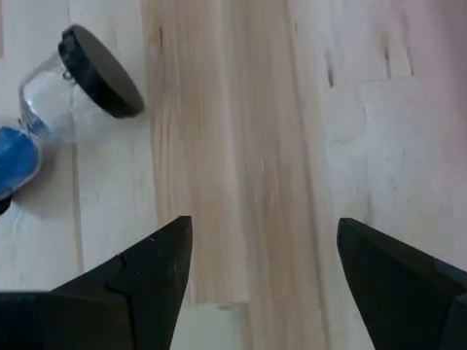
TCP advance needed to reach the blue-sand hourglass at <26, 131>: 5.6 cm
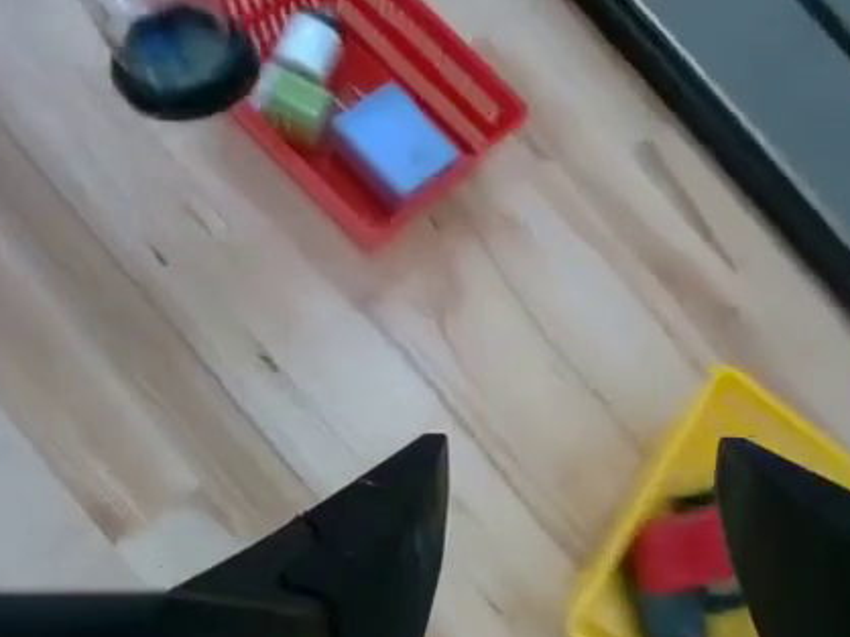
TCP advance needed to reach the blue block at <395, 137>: 27.0 cm
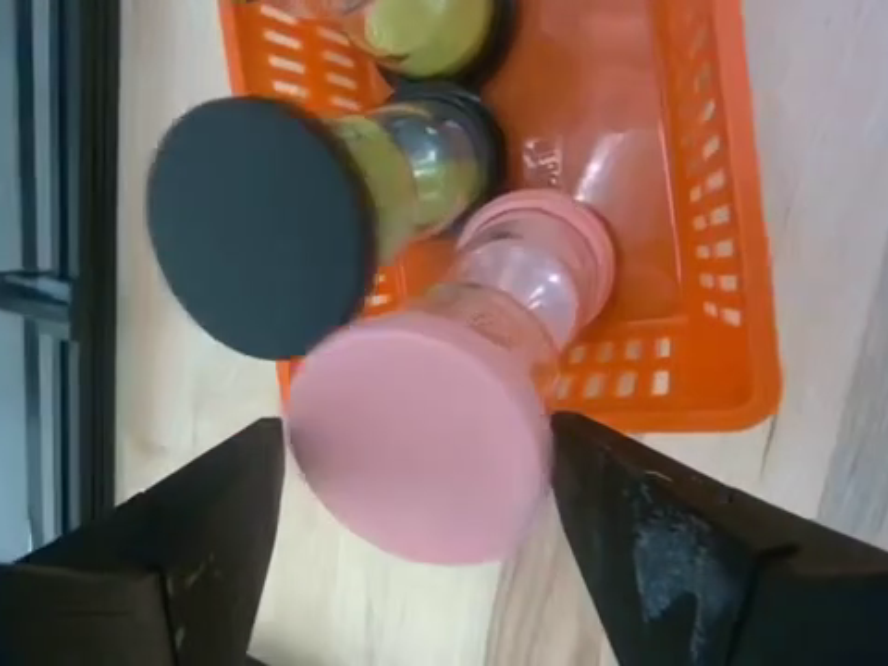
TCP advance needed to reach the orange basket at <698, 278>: 5.0 cm
